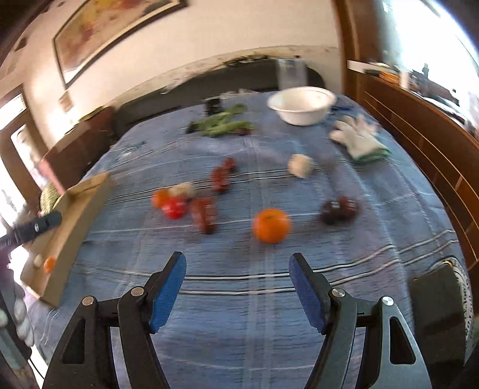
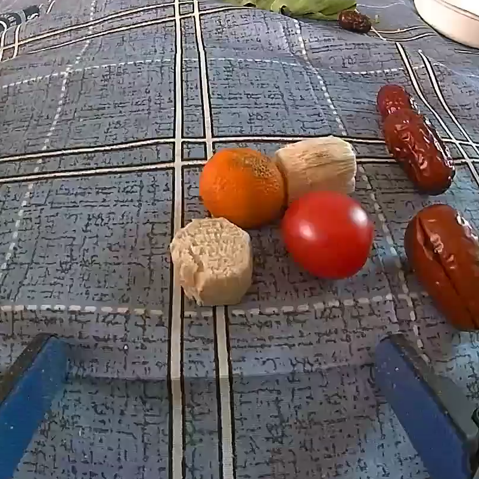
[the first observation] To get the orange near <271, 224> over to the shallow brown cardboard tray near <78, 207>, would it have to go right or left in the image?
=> left
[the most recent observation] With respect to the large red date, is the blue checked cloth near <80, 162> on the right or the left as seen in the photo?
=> left
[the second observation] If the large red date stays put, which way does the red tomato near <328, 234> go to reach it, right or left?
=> right
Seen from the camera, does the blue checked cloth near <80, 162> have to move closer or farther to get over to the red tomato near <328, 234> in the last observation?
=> closer
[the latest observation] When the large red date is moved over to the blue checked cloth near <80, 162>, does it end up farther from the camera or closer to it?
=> farther
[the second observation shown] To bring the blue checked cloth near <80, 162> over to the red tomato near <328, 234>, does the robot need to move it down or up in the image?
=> down
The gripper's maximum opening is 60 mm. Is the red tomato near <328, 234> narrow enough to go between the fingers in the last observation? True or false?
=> true
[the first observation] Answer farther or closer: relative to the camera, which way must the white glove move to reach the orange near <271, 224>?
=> closer
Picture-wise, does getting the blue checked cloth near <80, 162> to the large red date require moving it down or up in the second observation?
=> down
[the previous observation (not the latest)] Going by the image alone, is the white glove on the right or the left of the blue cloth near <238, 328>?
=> right
